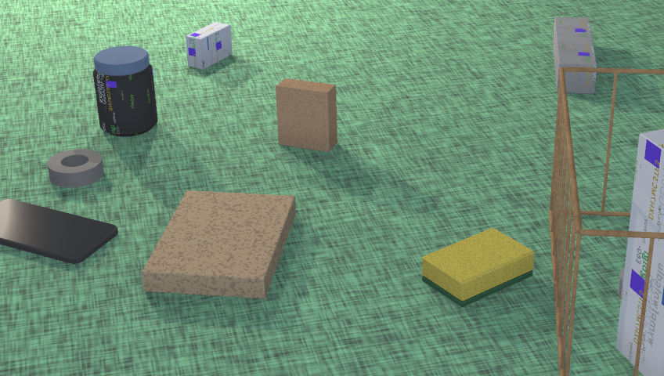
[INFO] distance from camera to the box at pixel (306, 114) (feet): 4.5
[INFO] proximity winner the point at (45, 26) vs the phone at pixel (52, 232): phone at pixel (52, 232)
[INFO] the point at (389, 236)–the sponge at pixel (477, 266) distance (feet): 0.5
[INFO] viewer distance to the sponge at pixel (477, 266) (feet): 3.6
